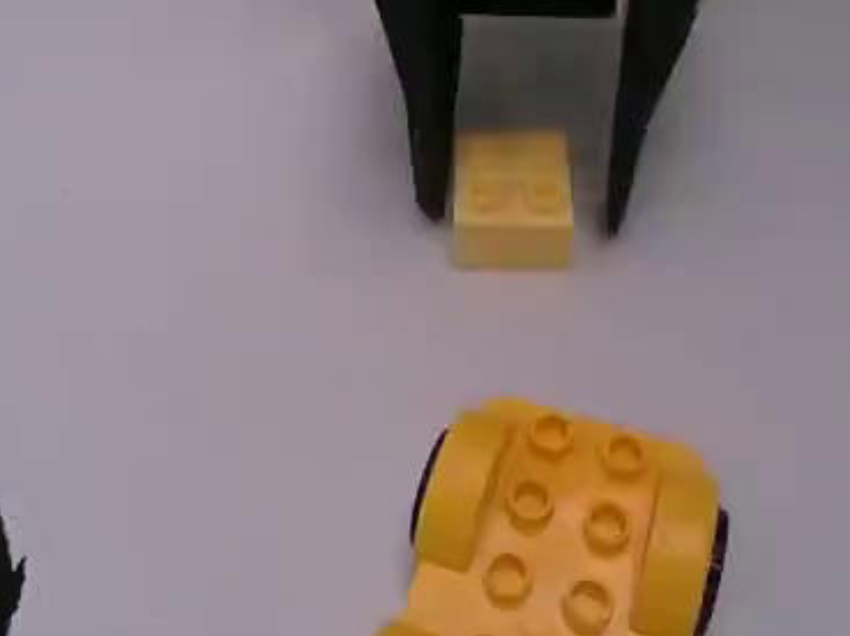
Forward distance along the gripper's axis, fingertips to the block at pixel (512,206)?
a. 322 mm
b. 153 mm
b
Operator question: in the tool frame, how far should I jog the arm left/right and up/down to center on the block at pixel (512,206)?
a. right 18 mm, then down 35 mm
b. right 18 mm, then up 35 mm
a
